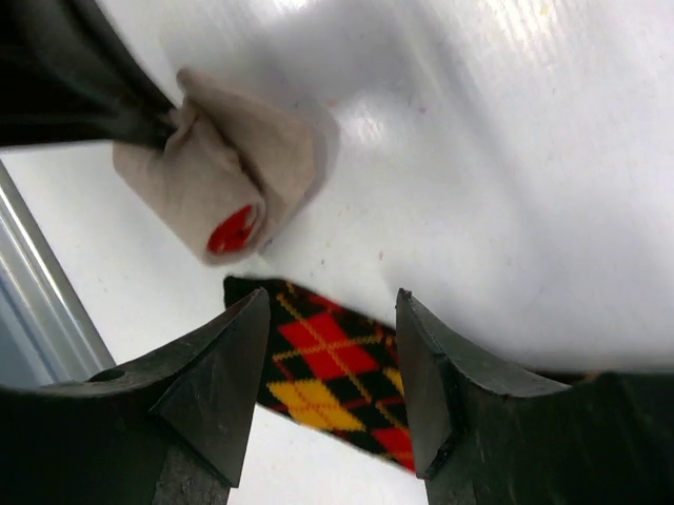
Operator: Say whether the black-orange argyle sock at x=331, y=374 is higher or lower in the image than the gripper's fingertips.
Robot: Lower.
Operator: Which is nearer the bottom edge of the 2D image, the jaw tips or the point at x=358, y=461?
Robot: The point at x=358, y=461.
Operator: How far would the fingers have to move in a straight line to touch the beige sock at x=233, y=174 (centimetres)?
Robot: 8 cm.
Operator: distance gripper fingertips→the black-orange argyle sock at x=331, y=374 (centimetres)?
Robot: 8 cm.
